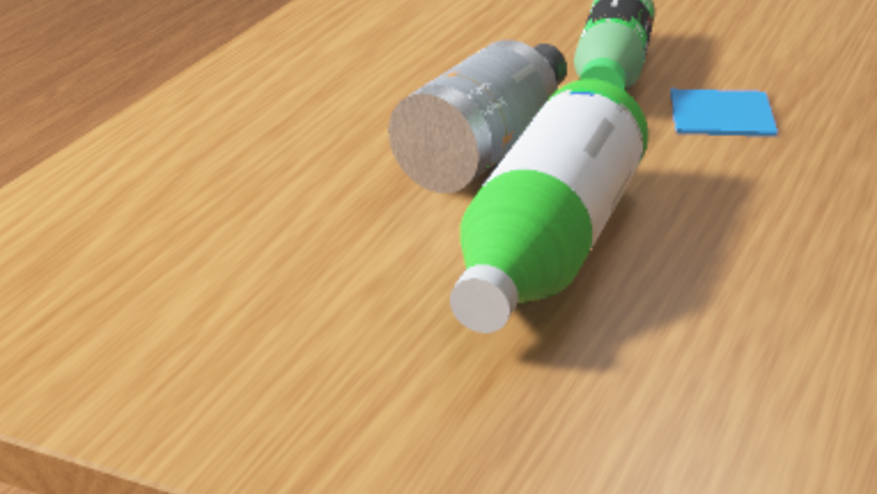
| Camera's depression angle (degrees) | 30° |
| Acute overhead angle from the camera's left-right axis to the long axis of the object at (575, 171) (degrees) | 69° |
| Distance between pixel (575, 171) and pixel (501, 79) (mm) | 131mm |
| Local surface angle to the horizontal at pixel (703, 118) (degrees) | 1° |
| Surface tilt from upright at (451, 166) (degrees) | 0° |
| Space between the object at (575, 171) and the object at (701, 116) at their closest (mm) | 83mm |
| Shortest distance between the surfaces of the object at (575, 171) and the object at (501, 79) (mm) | 10mm |
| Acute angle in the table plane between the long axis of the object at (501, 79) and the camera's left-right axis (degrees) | 58° |
